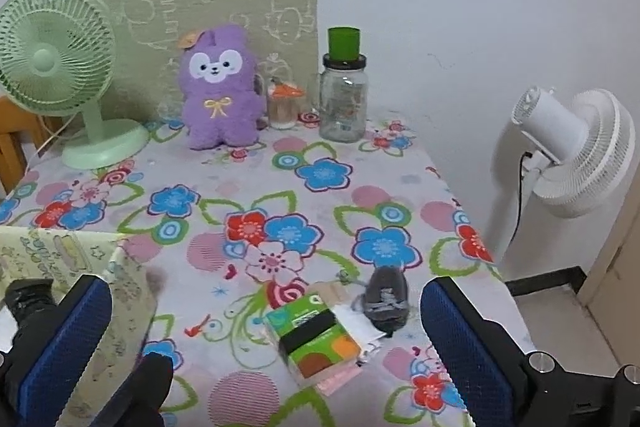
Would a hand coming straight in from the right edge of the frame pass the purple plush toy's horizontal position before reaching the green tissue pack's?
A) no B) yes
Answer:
A
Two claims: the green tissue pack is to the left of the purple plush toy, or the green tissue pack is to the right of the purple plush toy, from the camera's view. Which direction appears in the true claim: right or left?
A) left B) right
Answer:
B
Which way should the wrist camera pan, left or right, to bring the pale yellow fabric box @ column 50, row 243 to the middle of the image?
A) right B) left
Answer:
B
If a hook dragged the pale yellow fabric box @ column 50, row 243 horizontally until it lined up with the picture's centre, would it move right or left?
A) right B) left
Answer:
A
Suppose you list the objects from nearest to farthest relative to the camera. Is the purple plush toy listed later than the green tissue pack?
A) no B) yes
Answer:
B
